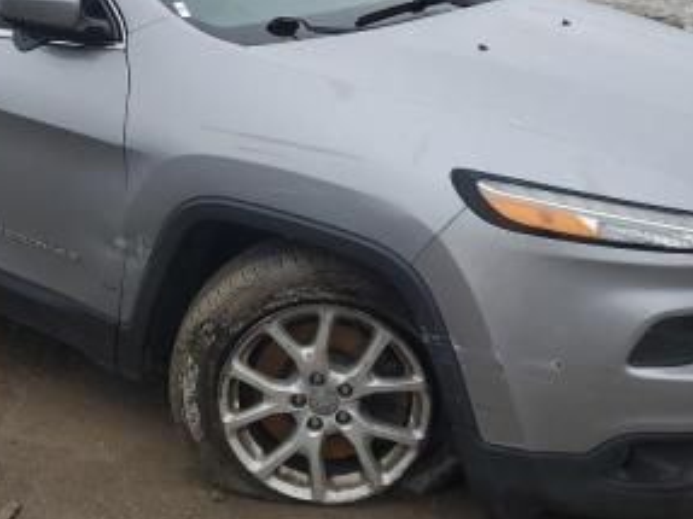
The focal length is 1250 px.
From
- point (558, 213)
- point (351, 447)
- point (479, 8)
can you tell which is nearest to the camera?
point (558, 213)

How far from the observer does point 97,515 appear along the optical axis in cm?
332

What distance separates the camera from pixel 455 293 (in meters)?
2.85

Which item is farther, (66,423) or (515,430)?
(66,423)

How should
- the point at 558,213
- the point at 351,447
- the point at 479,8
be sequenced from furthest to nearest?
the point at 479,8 > the point at 351,447 > the point at 558,213

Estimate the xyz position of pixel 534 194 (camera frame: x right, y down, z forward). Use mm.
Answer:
(413, -146, 2793)

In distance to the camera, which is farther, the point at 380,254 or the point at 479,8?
the point at 479,8

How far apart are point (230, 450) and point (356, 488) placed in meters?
0.34

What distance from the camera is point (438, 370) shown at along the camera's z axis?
2969 millimetres

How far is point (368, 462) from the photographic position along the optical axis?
324cm

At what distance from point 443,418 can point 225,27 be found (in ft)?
3.82

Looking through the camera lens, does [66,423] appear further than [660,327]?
Yes

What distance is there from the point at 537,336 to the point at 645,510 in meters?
0.51

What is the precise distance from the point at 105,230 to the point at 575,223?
1.29 meters

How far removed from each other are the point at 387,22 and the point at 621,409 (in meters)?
1.32

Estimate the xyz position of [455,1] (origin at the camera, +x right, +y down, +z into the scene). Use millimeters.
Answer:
(340, -810, 3907)

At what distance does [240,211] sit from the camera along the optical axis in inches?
121

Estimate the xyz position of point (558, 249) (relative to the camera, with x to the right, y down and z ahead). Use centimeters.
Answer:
(46, -2, 276)

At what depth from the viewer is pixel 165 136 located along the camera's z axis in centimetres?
316

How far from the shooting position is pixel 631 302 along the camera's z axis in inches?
109

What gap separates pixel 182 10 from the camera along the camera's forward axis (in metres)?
3.29

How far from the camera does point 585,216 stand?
277 cm

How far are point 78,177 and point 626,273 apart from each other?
147 centimetres
